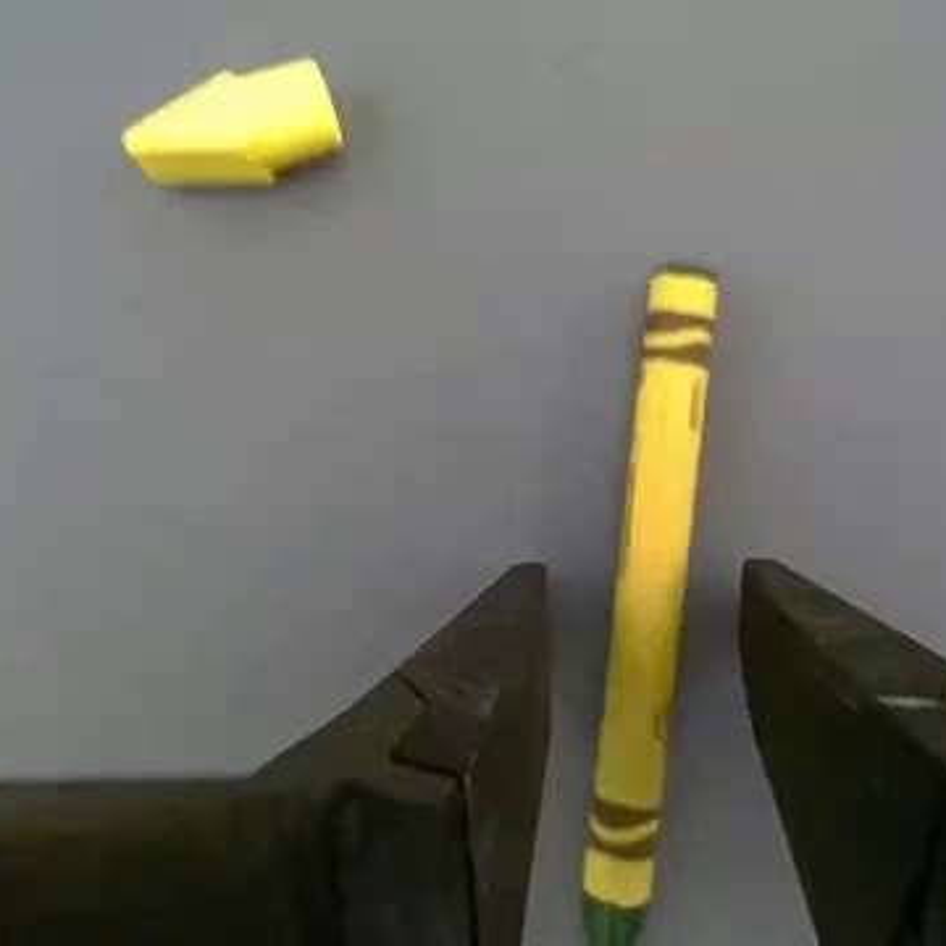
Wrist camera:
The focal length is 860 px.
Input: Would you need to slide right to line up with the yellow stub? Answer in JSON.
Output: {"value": false}
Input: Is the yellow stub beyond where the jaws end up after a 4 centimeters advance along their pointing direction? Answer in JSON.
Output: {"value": false}
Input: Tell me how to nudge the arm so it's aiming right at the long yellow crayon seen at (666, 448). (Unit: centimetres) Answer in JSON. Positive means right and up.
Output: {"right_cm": 0.3, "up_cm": 2.1}
